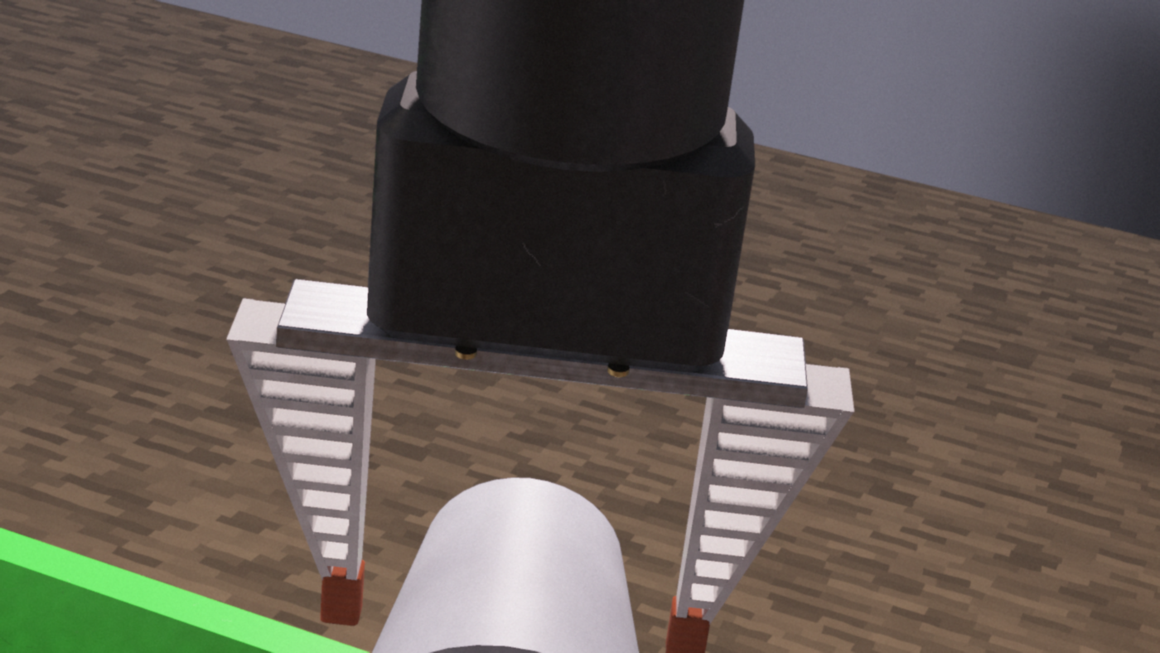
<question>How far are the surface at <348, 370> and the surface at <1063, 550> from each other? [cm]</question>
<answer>290</answer>
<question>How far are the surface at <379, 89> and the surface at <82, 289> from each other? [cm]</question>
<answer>145</answer>
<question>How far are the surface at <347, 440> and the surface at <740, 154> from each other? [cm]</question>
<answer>12</answer>
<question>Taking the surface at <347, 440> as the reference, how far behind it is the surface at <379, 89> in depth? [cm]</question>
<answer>449</answer>
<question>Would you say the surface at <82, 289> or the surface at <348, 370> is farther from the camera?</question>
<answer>surface at <82, 289></answer>
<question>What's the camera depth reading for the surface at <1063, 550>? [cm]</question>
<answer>320</answer>
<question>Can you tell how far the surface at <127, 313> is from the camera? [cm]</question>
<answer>359</answer>
